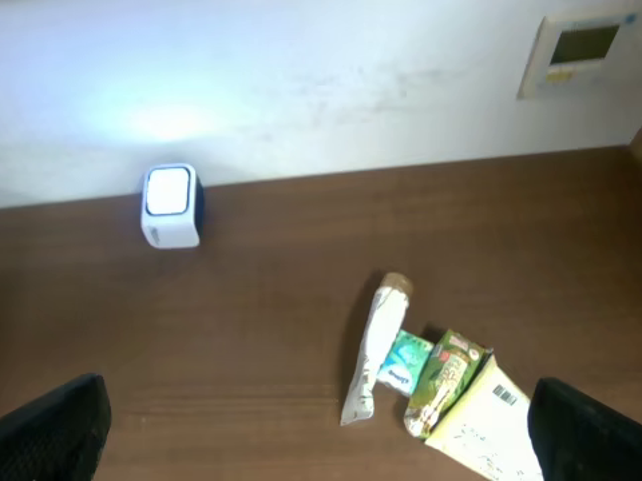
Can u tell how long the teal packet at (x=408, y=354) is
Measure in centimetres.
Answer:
7.4
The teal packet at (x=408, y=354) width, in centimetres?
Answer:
4.7
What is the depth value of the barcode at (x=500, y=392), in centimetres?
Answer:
50.4
